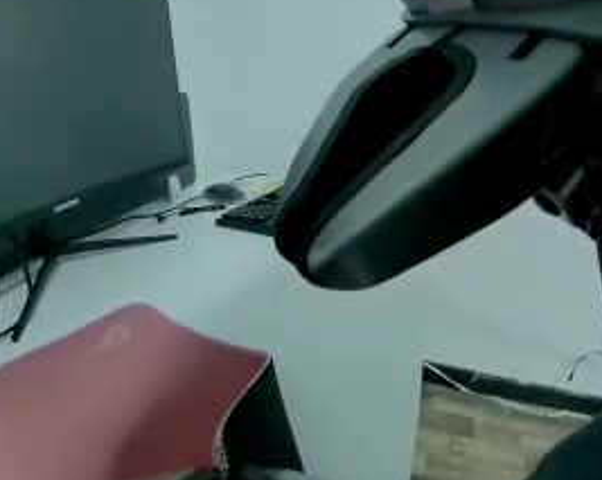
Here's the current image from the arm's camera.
Between the point at (158,107) and the point at (458,109), the nearer to the camera turns out to be the point at (458,109).
The point at (485,140) has a depth from the camera of 9 cm.
Between the point at (138,388) and the point at (10,156), the lens is nearest to the point at (138,388).
Measured from the camera, the point at (479,449) sits behind the point at (422,179) by 90 cm.
The actual distance between the point at (458,109) and the point at (158,107) is close to 61 cm.
